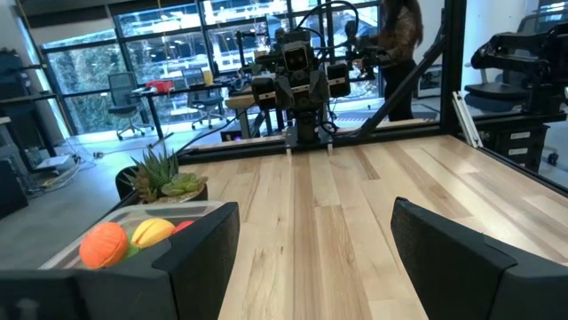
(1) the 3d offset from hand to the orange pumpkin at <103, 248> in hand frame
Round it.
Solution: 22 centimeters left, 15 centimeters down, 17 centimeters forward
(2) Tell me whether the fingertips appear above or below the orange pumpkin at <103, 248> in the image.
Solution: above
